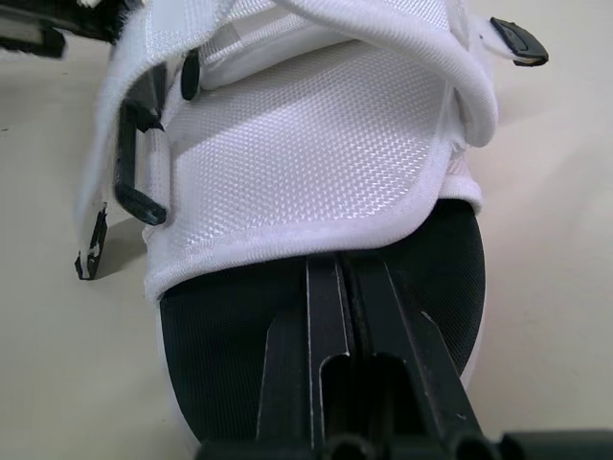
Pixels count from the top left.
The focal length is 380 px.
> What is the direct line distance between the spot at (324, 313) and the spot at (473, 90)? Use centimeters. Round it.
6 cm
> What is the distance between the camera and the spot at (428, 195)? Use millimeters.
88 mm
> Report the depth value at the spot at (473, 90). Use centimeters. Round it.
9 cm
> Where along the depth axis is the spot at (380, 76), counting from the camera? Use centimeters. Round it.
10 cm
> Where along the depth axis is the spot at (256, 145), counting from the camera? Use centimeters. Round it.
10 cm
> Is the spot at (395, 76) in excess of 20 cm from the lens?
No
